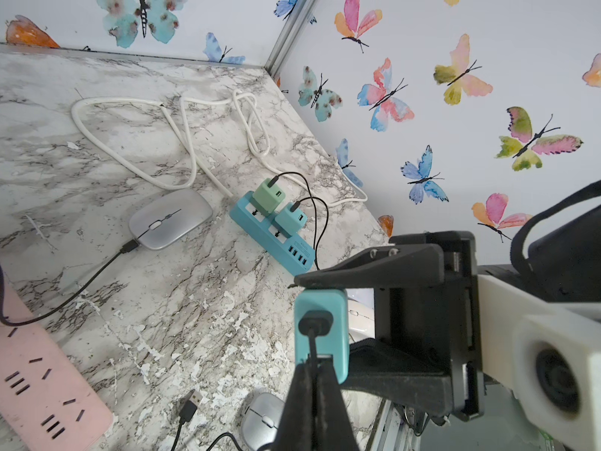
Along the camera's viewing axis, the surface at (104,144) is three hundred forty-nine millimetres out.
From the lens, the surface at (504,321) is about one hundred fifteen millimetres away.
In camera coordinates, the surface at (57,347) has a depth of two hundred twenty-three millimetres.
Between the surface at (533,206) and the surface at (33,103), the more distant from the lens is the surface at (533,206).
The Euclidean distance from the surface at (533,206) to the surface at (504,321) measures six hundred twenty-three millimetres.
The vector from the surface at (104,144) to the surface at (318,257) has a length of three hundred seventy-two millimetres.
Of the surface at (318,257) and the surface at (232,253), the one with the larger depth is the surface at (318,257).
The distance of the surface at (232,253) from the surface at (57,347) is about two hundred eight millimetres.
